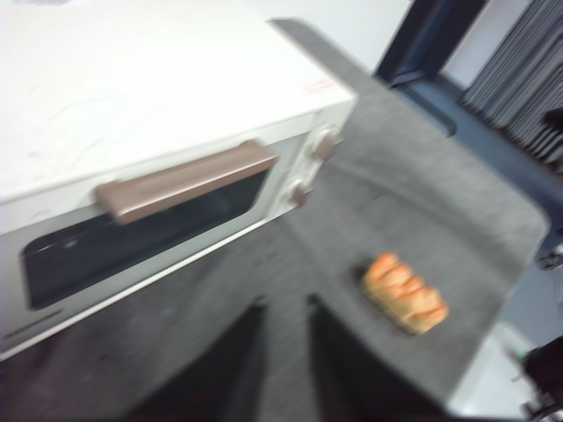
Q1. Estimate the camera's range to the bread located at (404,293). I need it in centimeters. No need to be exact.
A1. That's 48 centimetres.

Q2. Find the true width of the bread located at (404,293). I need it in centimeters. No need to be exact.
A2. Close to 6 centimetres.

